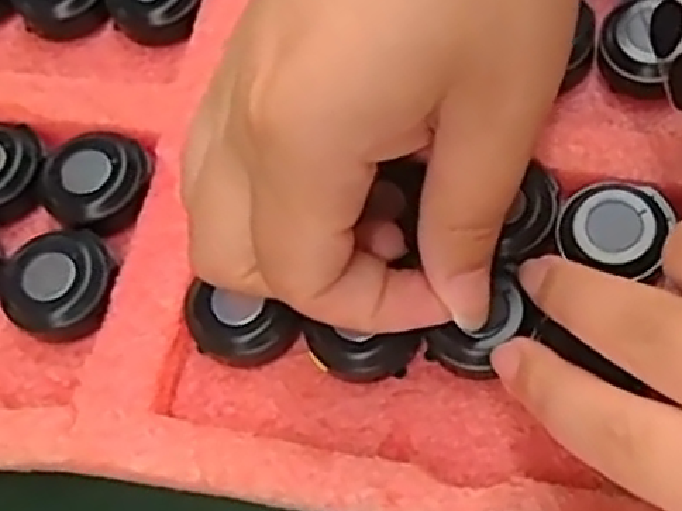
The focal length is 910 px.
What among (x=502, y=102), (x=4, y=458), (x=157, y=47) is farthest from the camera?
(x=157, y=47)

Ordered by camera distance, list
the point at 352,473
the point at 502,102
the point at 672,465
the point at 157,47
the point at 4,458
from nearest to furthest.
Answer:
the point at 672,465 → the point at 502,102 → the point at 352,473 → the point at 4,458 → the point at 157,47

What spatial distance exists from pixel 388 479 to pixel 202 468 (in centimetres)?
4.5

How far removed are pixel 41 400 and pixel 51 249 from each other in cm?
4.1

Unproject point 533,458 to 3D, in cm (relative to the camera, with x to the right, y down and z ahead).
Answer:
(4.7, 5.0, 21.8)

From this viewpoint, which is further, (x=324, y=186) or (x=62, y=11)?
(x=62, y=11)

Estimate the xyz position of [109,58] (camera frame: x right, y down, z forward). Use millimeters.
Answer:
(-70, -60, 301)

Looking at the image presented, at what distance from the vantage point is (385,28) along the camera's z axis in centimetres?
17.5

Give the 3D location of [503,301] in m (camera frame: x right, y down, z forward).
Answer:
(0.041, 0.012, 0.226)

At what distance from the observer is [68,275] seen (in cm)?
25.5

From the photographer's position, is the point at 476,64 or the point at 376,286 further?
the point at 376,286

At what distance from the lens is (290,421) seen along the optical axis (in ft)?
0.777

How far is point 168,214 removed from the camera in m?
0.261

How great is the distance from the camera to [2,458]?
235 mm

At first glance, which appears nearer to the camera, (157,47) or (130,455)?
(130,455)

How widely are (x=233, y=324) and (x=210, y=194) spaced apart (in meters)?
0.037

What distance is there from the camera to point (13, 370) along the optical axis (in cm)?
25.9

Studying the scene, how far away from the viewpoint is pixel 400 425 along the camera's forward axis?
0.758 ft

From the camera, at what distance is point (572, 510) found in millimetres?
197

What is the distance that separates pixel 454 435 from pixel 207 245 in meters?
0.076

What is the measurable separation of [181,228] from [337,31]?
98 mm

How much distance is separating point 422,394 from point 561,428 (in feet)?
0.172

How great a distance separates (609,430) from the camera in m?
0.177
